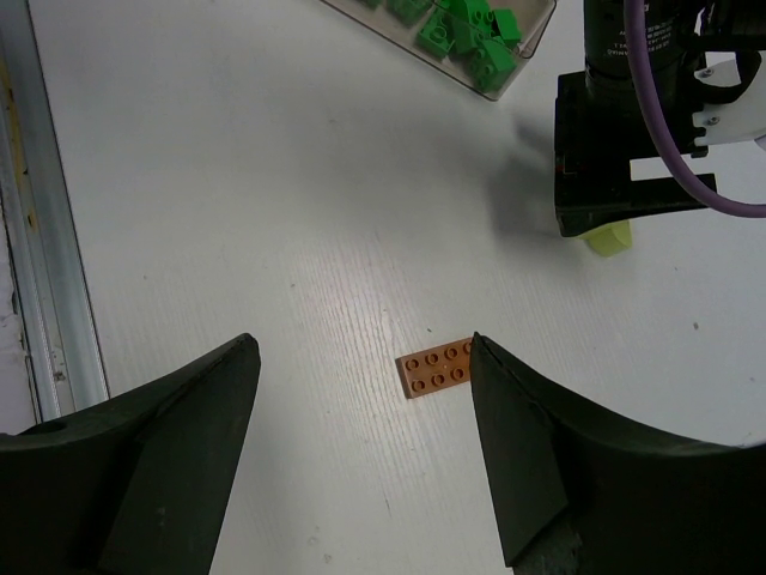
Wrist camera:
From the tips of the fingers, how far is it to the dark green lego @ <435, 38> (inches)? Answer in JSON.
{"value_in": 14.4}
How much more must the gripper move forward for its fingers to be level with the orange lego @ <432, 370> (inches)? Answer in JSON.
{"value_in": 3.8}
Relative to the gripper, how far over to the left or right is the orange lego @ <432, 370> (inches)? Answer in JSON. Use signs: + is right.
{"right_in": 1.7}
